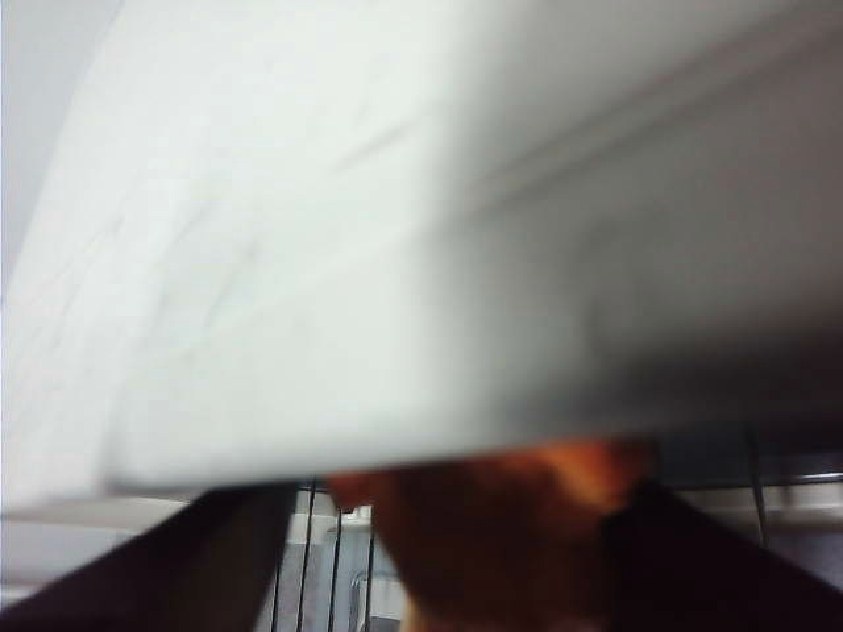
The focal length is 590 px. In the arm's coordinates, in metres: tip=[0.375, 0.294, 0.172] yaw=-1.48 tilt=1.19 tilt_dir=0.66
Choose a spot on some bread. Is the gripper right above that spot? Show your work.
Bread: pixel (507, 528)
Where the gripper would land: (436, 456)
Error right in the picture ≈ 0.024 m
Error up in the picture ≈ -0.018 m
Picture right, in the arm's axes = (cos(yaw), sin(yaw)) = (cos(-1.48), sin(-1.48)) = (0.091, -0.996)
Picture up, in the arm's axes = (-sin(yaw), cos(yaw)) = (0.996, 0.091)
Move = error right · picture right + error up · picture up = 0.024 · (0.091, -0.996) + (-0.018) · (0.996, 0.091) = (-0.016, -0.026) m
New position = tip + move = (0.375, 0.294) + (-0.016, -0.026) = (0.359, 0.268) m
Distance to move = √((-0.016)² + (-0.026)²) = 0.031 m
Lined up (within 0.02 m)? 0.031 ≥ 0.02, so no
